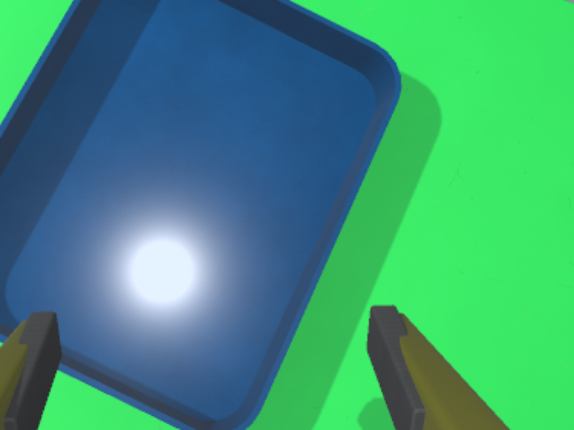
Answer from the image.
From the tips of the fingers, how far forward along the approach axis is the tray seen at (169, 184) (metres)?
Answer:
0.129 metres
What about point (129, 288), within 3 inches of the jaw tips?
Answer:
no
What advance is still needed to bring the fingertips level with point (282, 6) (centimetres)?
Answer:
15.5 centimetres
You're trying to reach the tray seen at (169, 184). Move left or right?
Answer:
left
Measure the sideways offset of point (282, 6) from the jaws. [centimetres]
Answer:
right: 3.1 centimetres
